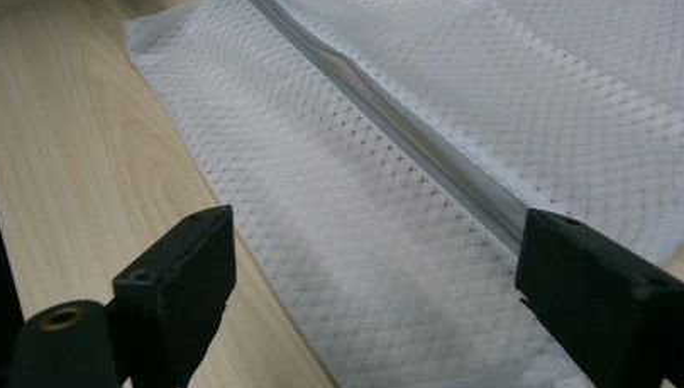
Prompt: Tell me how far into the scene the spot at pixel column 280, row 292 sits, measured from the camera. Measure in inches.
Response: It's 5.5 inches away.

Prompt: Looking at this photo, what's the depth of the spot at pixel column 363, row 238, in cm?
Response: Somewhere near 14.9 centimetres.

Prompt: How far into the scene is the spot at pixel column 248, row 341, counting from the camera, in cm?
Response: 13.0 centimetres from the camera.

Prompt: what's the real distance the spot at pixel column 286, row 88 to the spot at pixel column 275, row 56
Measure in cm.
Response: Best guess: 2.3 centimetres.

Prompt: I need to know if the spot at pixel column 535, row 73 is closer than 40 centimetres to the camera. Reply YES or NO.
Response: YES

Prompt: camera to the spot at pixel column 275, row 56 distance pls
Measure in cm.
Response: 20.1 centimetres.

